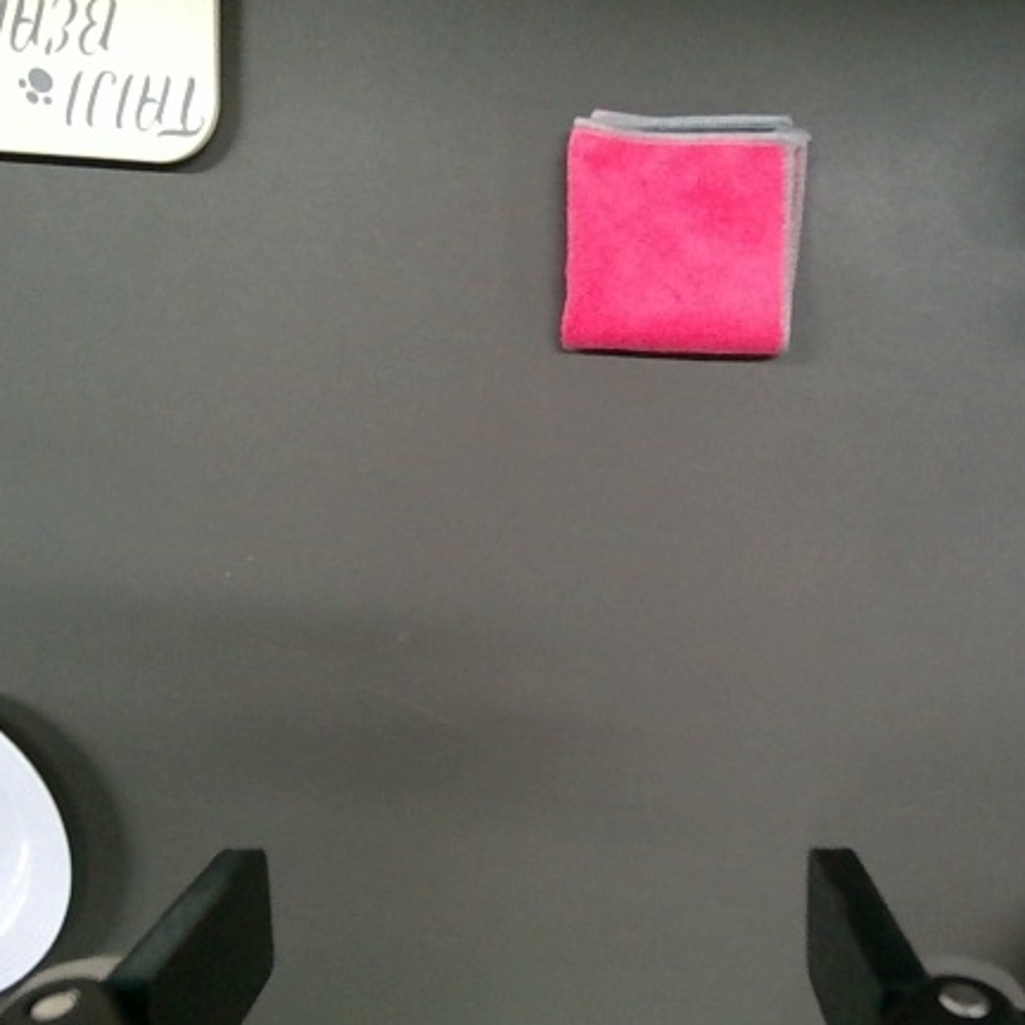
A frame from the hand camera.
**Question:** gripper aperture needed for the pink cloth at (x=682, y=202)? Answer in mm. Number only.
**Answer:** 120

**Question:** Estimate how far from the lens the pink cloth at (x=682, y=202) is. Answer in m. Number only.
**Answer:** 0.476

